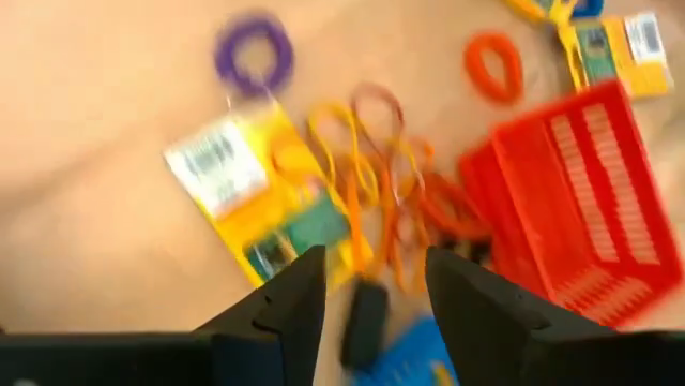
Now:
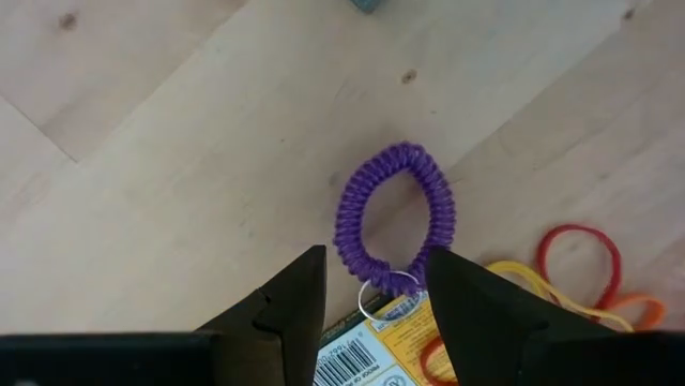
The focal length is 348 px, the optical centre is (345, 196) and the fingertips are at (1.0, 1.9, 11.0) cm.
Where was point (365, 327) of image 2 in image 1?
[230, 121]
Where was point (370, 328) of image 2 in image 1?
[233, 120]
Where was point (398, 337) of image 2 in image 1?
[254, 129]
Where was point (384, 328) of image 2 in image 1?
[244, 121]
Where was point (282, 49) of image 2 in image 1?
out of view
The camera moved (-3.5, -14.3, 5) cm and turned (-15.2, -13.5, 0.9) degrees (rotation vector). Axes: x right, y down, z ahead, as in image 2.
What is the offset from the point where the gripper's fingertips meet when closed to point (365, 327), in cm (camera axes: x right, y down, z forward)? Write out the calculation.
In image 1: (230, 121)
Lens distortion: small
Without the rotation = (230, 121) rotated by (15.2, 13.5, -0.9) degrees = (308, 24)
Parallax in y = 24 − 327 = -303 px
Pixels from centre = 24 − 196 = -172 px
Depth = (focal length × move down − pixels from centre × move ahead) / parallax = (348 × (-14.3) − (-172) × 5) / (-303) = (-4976.4 − (-860)) / (-303) = -4116.4 / (-303) = 13.6 cm
Right of the camera = (x − centre x) × depth / focal length = (365 − 345) × 13.6 / 348 = 0.8 cm
Down from the camera = (y − centre y) × depth / focal length = (327 − 196) × 13.6 / 348 = 5.1 cm
Offset = (right, down, depth) − fingertips = (0.8, 5.1, 13.6) − (1.0, 1.9, 11.0) = (-0.2, 3.2, 2.6) cm
Would the fingertips close on that exact spot? no
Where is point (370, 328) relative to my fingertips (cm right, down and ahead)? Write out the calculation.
In image 1: (233, 120)
Lens distortion: small
Without the rotation = (233, 120) rotated by (15.2, 13.5, -0.9) degrees = (311, 22)
Parallax in y = 22 − 328 = -306 px
Pixels from centre = 22 − 196 = -174 px
Depth = (focal length × move down − pixels from centre × move ahead) / parallax = (348 × (-14.3) − (-174) × 5) / (-306) = (-4976.4 − (-870)) / (-306) = -4106.4 / (-306) = 13.4 cm
Right of the camera = (x − centre x) × depth / focal length = (370 − 345) × 13.4 / 348 = 1.0 cm
Down from the camera = (y − centre y) × depth / focal length = (328 − 196) × 13.4 / 348 = 5.1 cm
Offset = (right, down, depth) − fingertips = (1.0, 5.1, 13.4) − (1.0, 1.9, 11.0) = (0.0, 3.2, 2.4) cm
Would the fingertips close on that exact spot? no
